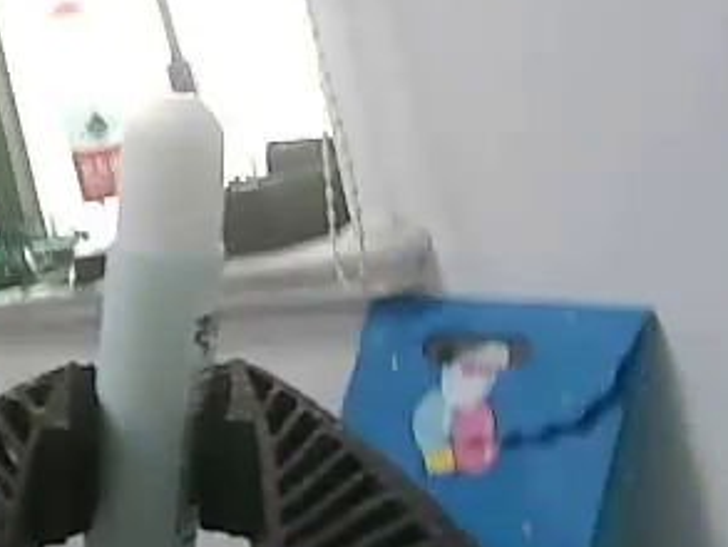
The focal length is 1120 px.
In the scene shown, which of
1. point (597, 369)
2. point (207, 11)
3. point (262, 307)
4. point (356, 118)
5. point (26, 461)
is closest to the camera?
point (26, 461)

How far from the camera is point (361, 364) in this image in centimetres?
68.2

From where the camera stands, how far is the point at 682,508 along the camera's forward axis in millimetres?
569

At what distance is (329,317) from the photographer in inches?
29.48

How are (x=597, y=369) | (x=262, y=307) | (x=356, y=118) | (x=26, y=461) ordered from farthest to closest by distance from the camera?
(x=262, y=307), (x=356, y=118), (x=597, y=369), (x=26, y=461)

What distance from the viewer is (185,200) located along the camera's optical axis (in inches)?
4.68

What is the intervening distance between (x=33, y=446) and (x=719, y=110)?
17.68 inches

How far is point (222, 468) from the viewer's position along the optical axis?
0.120 m

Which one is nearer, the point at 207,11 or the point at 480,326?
the point at 480,326

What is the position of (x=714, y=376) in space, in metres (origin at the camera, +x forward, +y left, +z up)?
(0.538, -0.157, -0.045)

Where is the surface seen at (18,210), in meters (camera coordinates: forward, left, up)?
(1.411, 0.446, 0.080)

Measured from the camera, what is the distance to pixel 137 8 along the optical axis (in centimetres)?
105.1

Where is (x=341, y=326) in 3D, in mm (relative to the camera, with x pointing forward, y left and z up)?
(742, 15, -35)

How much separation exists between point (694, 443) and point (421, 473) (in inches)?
5.48

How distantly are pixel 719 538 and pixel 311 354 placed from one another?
29.9 centimetres

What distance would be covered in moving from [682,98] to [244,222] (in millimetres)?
358

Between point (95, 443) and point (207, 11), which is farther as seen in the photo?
point (207, 11)

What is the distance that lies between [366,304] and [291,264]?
5.3cm

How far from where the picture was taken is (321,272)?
68.9 cm

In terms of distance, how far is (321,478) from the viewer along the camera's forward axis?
0.107 meters

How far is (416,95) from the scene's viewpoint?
25.28 inches

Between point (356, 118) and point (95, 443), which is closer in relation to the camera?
point (95, 443)

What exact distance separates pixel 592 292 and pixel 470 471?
10.9 cm
